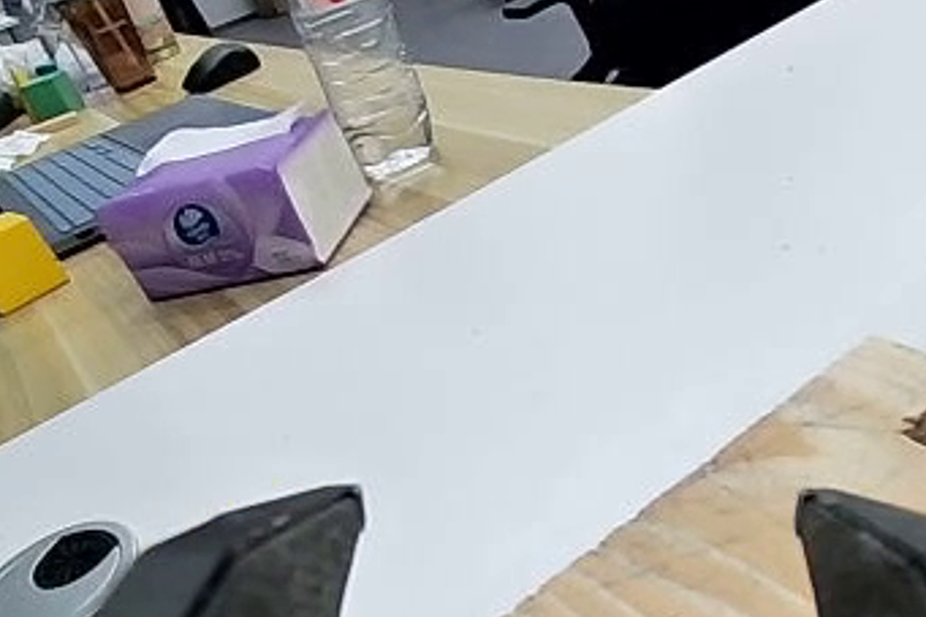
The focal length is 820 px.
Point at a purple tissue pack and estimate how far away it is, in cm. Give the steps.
Position in the image: (264, 207)
Edges: (119, 255), (362, 174)
Span in pixels = √((362 - 119)² + (255 - 174)²) = 256 px
True span ≈ 14.3 cm
Depth = focal length × true span / span in pixels = 820 × 14.3 / 256 = 45.8 cm
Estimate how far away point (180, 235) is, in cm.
45.3
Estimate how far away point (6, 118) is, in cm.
103.6
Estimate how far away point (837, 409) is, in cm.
22.0
